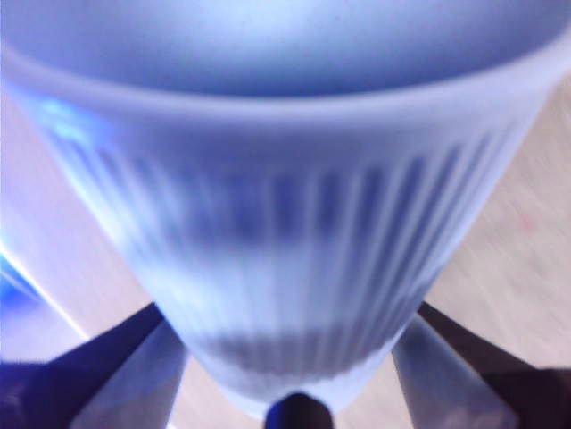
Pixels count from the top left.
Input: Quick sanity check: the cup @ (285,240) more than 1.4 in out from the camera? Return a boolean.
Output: true
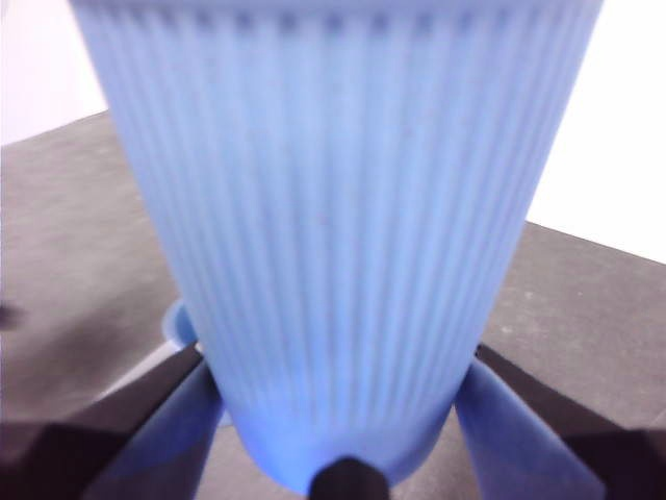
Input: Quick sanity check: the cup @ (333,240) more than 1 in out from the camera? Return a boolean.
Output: true
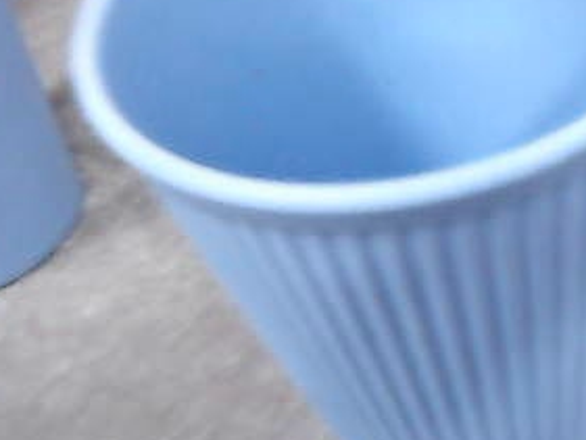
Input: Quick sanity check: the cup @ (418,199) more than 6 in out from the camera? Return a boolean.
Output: false
